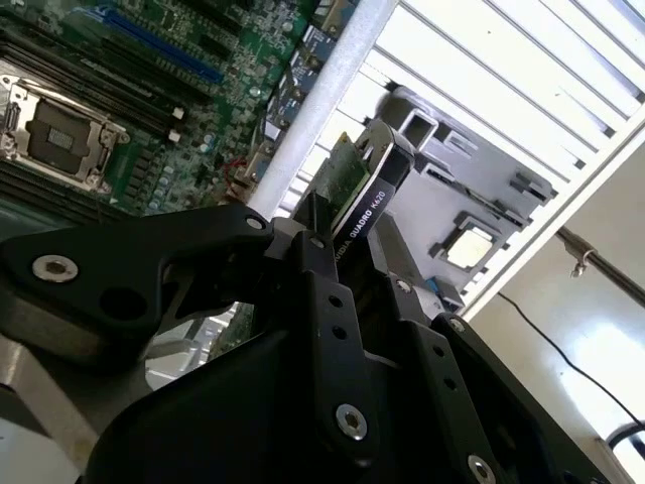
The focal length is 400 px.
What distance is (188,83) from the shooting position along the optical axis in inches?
13.08

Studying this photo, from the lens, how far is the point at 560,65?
0.378 meters

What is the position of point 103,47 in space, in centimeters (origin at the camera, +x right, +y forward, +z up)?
(-17.4, 31.4, 15.4)

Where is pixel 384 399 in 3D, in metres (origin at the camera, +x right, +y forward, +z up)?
(0.013, 0.079, -0.032)

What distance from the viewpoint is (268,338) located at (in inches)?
3.27

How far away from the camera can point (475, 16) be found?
0.350m

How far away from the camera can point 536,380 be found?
2053 mm

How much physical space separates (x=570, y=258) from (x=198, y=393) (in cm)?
193.7

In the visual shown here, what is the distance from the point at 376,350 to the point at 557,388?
247.9 cm

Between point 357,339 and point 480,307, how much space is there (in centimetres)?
49.6

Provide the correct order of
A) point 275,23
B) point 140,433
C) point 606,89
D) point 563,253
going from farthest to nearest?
point 563,253 > point 606,89 > point 275,23 > point 140,433

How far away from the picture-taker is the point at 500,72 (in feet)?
1.232

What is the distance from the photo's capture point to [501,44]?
0.364m

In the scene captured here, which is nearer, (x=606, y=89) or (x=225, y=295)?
(x=225, y=295)

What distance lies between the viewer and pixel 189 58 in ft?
1.062

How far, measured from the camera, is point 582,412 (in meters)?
2.233

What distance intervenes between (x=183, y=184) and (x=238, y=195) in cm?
5.5

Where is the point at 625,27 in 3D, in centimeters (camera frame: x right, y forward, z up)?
(28.2, 36.7, 19.8)

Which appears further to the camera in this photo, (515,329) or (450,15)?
(515,329)

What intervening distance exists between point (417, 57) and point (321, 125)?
20.2 centimetres

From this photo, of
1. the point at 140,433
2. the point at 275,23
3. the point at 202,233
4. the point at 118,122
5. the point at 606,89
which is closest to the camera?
the point at 140,433

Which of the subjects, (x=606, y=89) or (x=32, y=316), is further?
(x=606, y=89)

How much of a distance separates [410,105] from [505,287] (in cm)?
156.3
